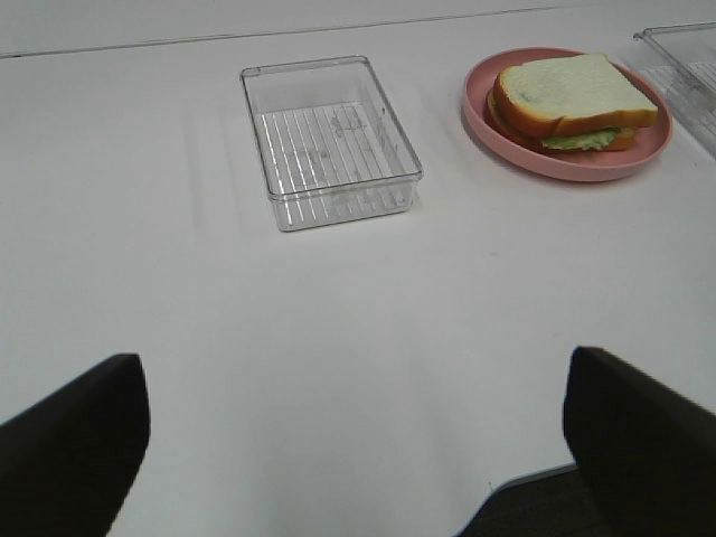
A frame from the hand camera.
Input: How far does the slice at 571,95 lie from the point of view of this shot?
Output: Close to 0.540 m.
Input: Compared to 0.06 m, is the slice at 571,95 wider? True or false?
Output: true
